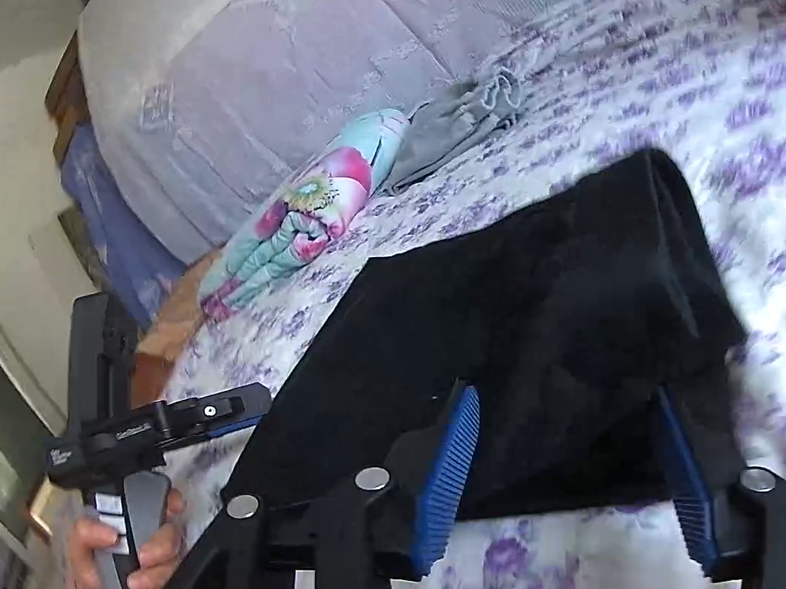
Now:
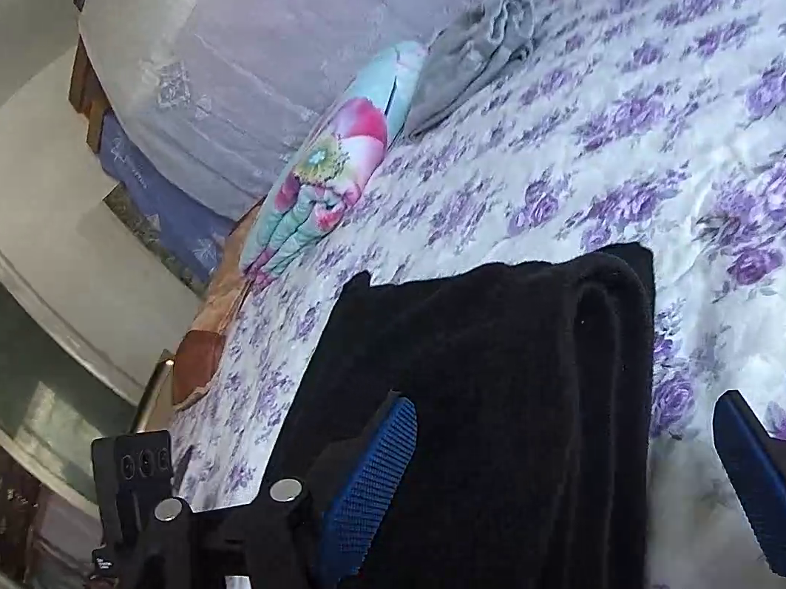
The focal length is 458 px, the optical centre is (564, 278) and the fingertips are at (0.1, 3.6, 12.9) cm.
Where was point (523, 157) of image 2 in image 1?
[538, 174]
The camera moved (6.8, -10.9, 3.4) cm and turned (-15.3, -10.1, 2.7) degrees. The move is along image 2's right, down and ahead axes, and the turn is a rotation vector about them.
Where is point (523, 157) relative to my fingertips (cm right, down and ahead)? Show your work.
In image 1: (538, 174)
Lens distortion: small
Corrected for the turn = (538, 174) rotated by (15.3, 10.1, -2.7) degrees = (612, 32)
Disparity in y = 32 - 157 = -125 px
Pixels from centre = 32 - 278 = -246 px
Depth = (focal length * move down - pixels from centre * move ahead) / disparity = (458 * (-10.9) - (-246) * 3.4) / (-125) = (-4992.2 - (-836.4)) / (-125) = -4155.8 / (-125) = 33.2 cm
Right of the camera ≈ -3.0 cm
Down from the camera ≈ -9.0 cm
Offset = (right, down, depth) - fingertips = (-3.0, -9.0, 33.2) - (0.1, 3.6, 12.9) = (-3.1, -12.6, 20.3) cm
Between the fingers? no
